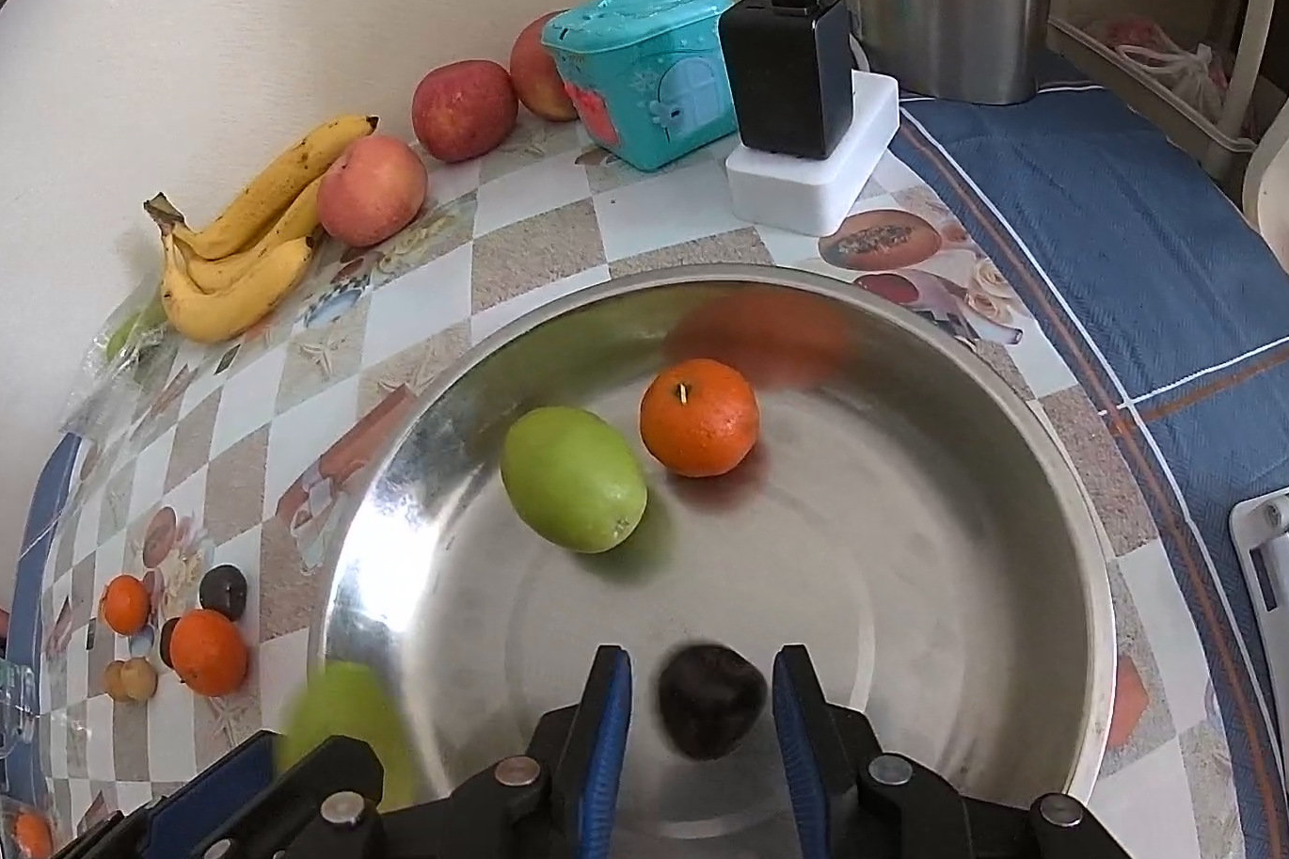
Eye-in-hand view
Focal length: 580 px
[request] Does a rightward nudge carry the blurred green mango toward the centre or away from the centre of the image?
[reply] toward the centre
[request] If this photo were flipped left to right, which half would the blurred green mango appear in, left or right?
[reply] right
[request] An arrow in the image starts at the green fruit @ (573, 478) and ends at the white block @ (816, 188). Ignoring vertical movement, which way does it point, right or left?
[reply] right
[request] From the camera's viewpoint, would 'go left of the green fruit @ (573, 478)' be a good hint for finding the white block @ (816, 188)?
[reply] no
